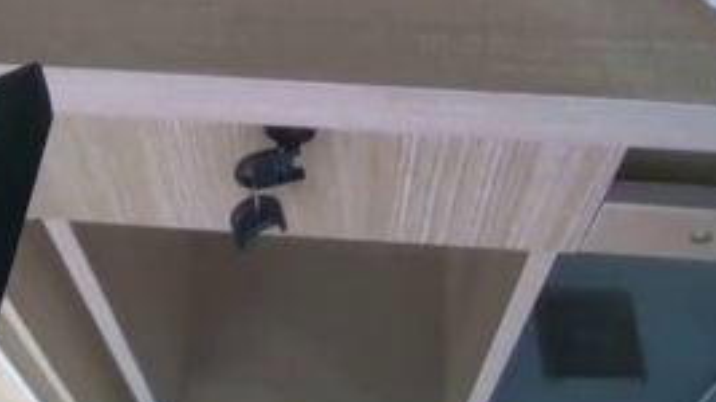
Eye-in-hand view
How far is point (60,373) from where the picture was taken?
[A] 106.1 cm
[B] 345.6 cm
[C] 58.8 cm
[D] 191.5 cm
[C]
How far is point (197,164) from where the picture was taken?
[A] 36.3 cm
[B] 23.5 cm
[A]
How far is point (494,301) from where the picture was taken?
[A] 56.3 cm
[B] 120.3 cm
[C] 257.3 cm
[A]
How far is point (231,41) from where the picture was taken?
[A] 145.6 cm
[B] 31.3 cm
[C] 14.5 cm
[D] 67.5 cm
[B]
How far is point (312,28) from where the picture was taken?
[A] 60.9 cm
[B] 31.8 cm
[B]
